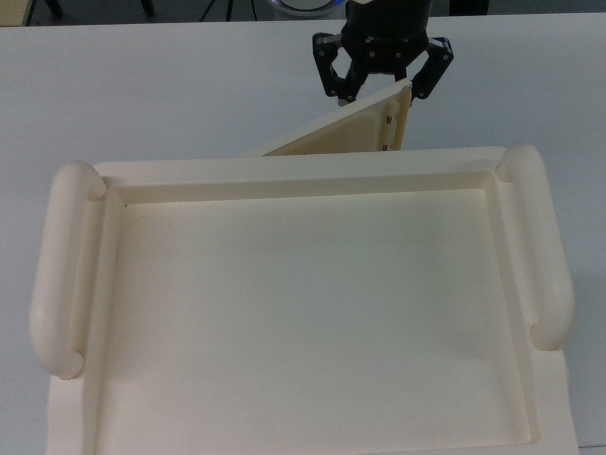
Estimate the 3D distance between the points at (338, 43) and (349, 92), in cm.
5.3
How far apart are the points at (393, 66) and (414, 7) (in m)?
0.08
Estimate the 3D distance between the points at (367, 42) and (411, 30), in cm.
5.0
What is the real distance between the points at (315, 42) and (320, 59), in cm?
1.6
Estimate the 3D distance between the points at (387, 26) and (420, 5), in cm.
3.4
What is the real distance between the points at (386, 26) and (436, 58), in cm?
8.3
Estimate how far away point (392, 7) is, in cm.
48.1
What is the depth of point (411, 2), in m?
0.48
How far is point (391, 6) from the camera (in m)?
0.48
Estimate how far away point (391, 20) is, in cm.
48.9
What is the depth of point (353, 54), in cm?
54.3
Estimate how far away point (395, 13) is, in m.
0.48
